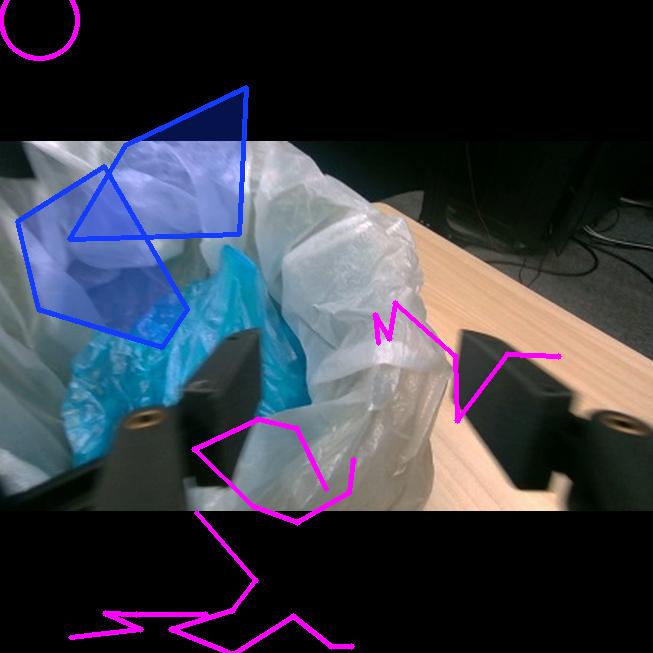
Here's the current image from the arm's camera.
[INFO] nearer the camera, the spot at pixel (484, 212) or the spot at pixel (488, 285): spot at pixel (488, 285)
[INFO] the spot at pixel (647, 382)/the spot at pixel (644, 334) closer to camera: spot at pixel (647, 382)
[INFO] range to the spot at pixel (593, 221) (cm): 158.6
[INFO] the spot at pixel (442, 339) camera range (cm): 36.9
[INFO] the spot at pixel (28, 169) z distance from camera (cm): 15.7
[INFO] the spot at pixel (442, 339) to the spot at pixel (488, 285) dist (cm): 11.5
